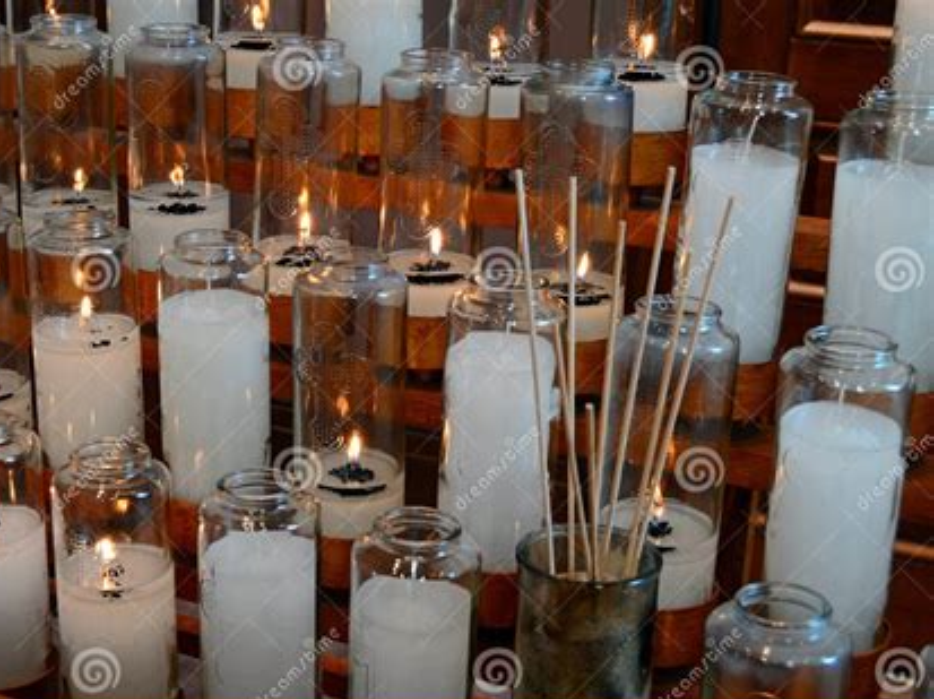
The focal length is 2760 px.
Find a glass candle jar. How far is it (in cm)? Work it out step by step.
Location: (840, 471)
Opposite edges: (844, 329), (853, 648)
Apparent size = √((853 − 844)² + (648 − 329)²) = 319 px
True size ≈ 19.5 cm
Distance from the camera = focal length × true size / apparent size = 2760 × 19.5 / 319 = 168.7 cm
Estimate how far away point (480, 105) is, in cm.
206.8
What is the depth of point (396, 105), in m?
2.062
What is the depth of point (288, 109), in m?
2.147
